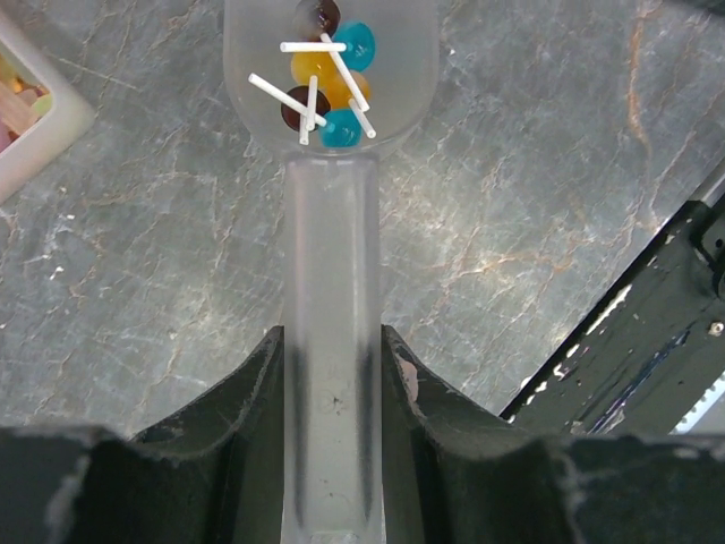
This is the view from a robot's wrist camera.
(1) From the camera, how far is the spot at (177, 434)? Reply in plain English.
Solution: Maybe 7.1 cm.
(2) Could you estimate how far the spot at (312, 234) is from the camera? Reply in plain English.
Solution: It's about 12.1 cm away.
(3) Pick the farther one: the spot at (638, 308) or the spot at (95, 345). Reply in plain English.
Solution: Farther: the spot at (638, 308)
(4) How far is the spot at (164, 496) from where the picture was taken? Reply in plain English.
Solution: Roughly 4.5 cm.
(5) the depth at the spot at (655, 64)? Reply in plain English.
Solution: About 32.8 cm.
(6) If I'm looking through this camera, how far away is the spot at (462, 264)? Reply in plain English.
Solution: It's about 32.5 cm away.
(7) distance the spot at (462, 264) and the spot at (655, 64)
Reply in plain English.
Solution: That's roughly 18.2 cm.
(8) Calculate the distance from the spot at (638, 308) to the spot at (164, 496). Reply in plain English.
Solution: It comes to 38.1 cm.
